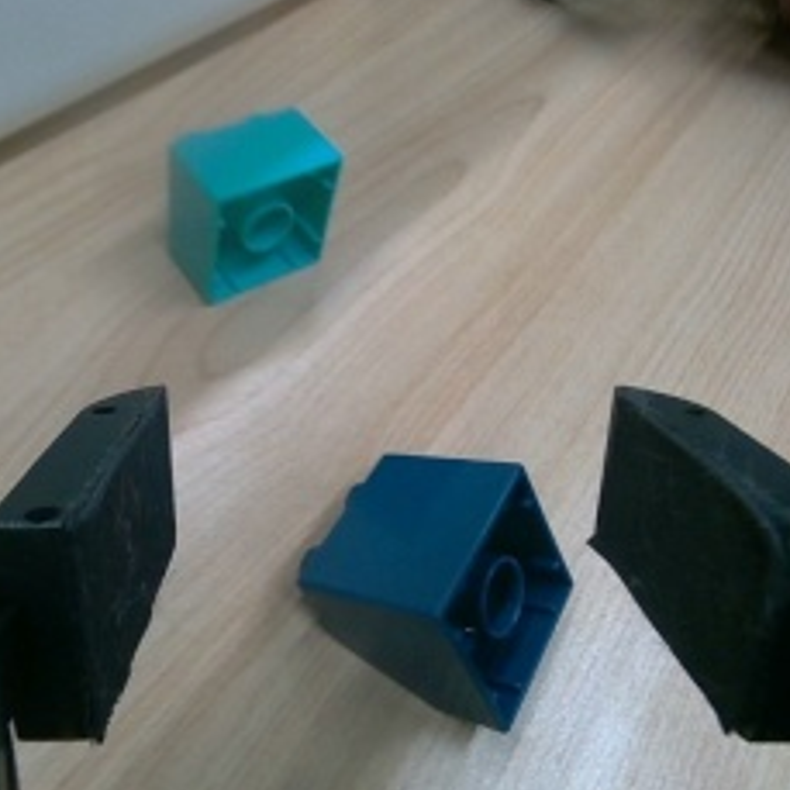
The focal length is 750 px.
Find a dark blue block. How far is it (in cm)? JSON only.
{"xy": [432, 577], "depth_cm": 11.3}
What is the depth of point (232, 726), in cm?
12.3
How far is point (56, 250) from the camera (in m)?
0.172
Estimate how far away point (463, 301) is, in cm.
18.4
